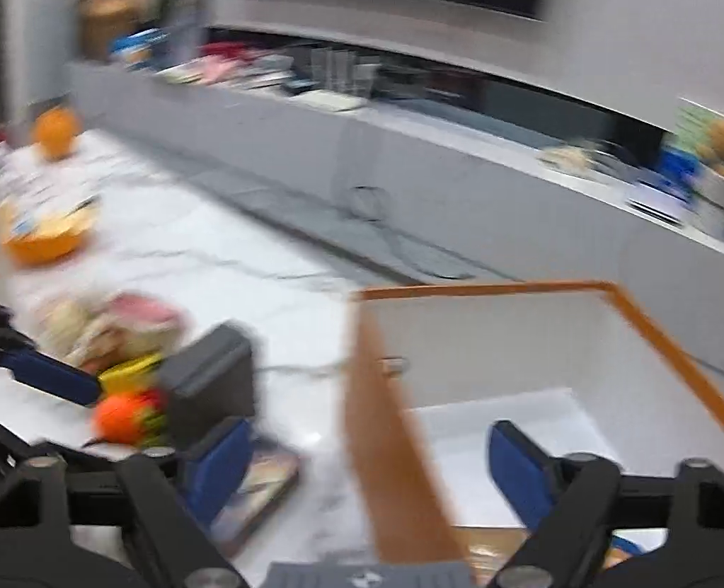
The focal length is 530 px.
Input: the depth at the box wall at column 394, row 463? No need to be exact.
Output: around 25 centimetres
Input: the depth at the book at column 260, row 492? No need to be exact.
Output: around 31 centimetres
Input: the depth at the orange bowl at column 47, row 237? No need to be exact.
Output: around 50 centimetres
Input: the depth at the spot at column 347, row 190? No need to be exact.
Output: around 162 centimetres
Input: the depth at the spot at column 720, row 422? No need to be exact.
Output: around 28 centimetres
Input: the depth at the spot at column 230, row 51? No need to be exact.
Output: around 192 centimetres
